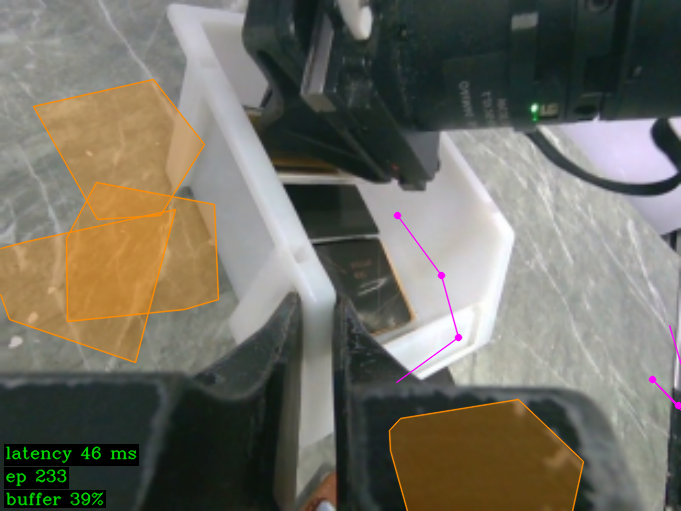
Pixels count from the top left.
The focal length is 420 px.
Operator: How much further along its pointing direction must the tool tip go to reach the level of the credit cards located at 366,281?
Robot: Roughly 5.8 cm.
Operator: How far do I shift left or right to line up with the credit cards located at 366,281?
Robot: Right: 1.3 cm.
